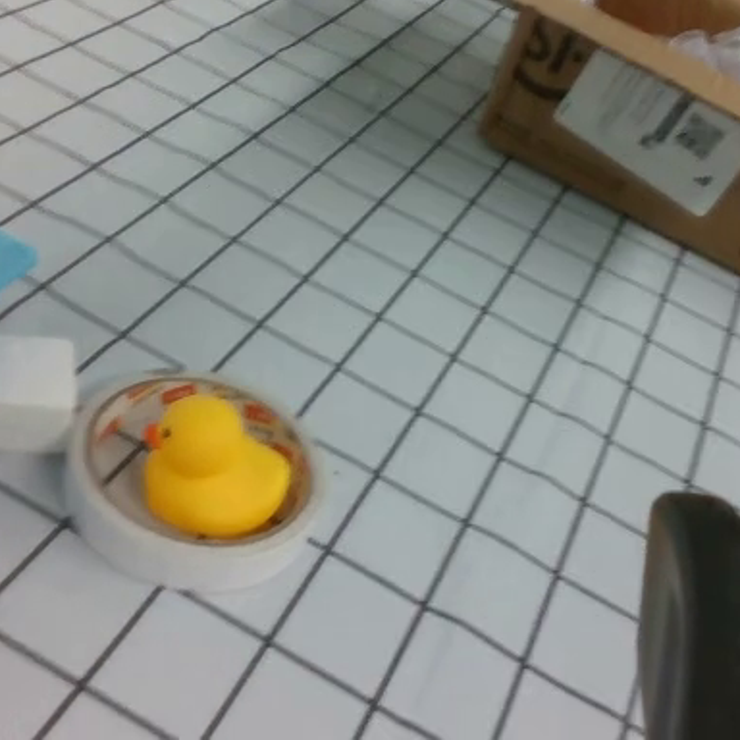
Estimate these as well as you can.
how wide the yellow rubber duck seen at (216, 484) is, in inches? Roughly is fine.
2
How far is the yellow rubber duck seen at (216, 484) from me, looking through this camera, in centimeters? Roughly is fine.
41
